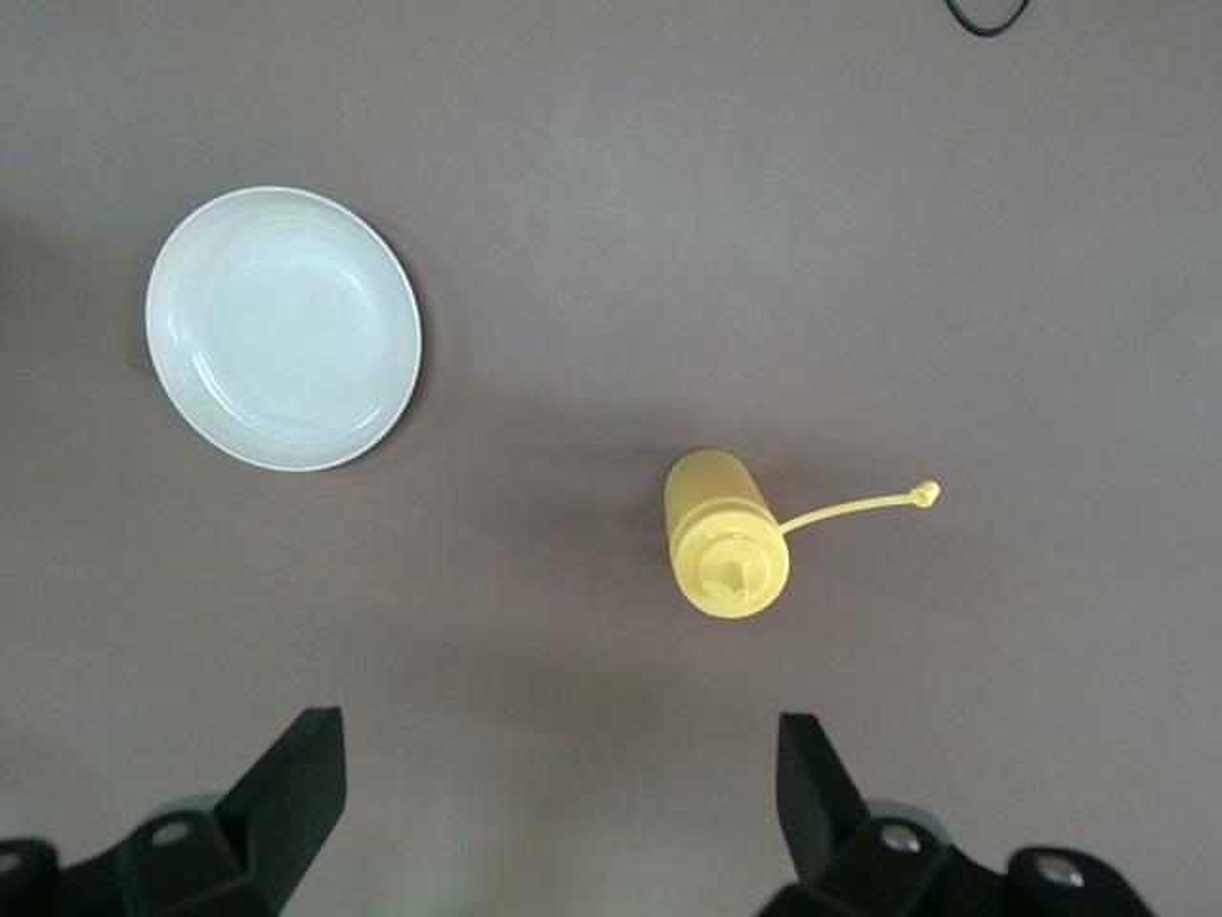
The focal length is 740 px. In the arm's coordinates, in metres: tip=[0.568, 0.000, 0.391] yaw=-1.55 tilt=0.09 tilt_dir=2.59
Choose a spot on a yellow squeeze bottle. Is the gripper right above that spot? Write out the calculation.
Yellow squeeze bottle: at (728, 539)
Going straight down, the gripper lands at: (620, 442)
Offset right in the image ≈ 0.062 m
Offset up in the image ≈ -0.024 m
Image right, in the arm's axes = (cos(yaw), sin(yaw)) = (cos(-1.55), sin(-1.55)) = (0.021, -1.000)
Image up, in the arm's axes = (-sin(yaw), cos(yaw)) = (1.000, 0.021)
Move = offset right × image right + offset up × image up = 0.062 × (0.021, -1.000) + (-0.024) × (1.000, 0.021) = (-0.023, -0.063) m
New position = tip + move = (0.568, 0.000) + (-0.023, -0.063) = (0.545, -0.063) m
Length of the move = √((-0.023)² + (-0.063)²) = 0.067 m
Lined up (within 0.02 m)? 0.067 ≥ 0.02, so no
